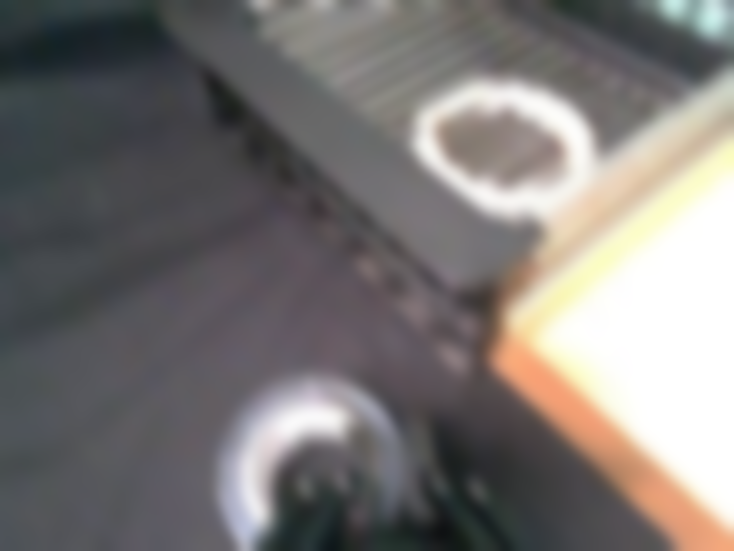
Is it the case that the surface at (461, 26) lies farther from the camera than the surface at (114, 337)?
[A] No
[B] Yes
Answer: [B]
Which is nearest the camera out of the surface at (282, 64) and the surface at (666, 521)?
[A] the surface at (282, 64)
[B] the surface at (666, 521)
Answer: [B]
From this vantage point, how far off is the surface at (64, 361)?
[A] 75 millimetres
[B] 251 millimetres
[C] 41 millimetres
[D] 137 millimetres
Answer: [B]
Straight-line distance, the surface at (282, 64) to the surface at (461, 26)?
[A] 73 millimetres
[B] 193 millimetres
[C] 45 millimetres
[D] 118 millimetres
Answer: [B]
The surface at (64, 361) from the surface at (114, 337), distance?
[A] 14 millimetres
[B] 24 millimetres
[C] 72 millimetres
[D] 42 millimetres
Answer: [B]
